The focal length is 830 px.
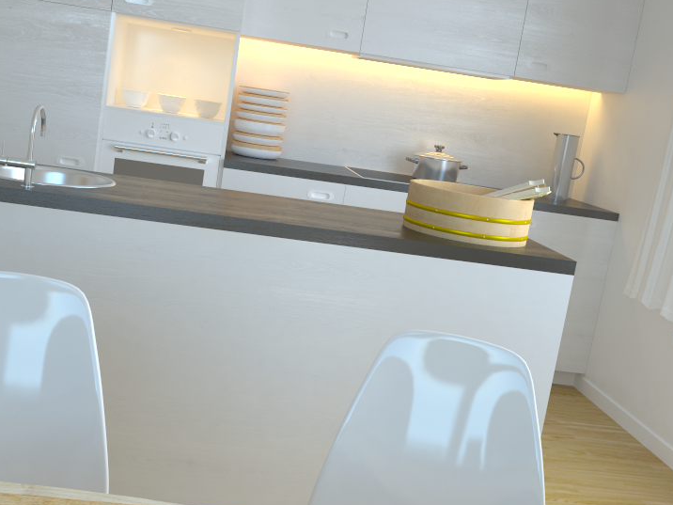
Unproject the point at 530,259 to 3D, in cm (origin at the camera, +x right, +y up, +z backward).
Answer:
(54, -2, -233)

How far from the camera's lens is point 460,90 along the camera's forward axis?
15.2 ft

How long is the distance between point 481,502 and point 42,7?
3.13m

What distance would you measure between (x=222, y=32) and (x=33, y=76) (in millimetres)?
908

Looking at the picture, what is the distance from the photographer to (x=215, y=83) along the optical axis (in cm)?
443

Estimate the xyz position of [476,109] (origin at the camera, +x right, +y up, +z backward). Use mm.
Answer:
(775, 796, -4667)

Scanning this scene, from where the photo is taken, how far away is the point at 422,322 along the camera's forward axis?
233 cm

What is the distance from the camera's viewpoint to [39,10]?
3694 millimetres

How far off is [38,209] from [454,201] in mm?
1142

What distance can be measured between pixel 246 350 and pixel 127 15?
2.15 m

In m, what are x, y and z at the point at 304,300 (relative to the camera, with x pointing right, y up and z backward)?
(-0.09, -0.13, -2.27)

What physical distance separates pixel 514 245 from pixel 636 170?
78.4 inches

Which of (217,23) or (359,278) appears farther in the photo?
(217,23)

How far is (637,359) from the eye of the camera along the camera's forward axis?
3.94m

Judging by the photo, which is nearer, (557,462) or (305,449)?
(305,449)

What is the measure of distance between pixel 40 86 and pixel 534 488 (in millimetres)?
3088

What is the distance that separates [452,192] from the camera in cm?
239

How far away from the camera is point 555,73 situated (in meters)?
4.29

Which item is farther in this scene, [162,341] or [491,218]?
[491,218]

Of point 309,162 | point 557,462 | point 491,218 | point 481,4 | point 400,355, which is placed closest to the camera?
point 400,355

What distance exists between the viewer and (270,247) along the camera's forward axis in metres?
2.22

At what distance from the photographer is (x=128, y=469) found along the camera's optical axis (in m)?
2.29

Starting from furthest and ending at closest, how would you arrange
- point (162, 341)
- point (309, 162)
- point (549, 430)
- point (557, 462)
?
point (309, 162) → point (549, 430) → point (557, 462) → point (162, 341)
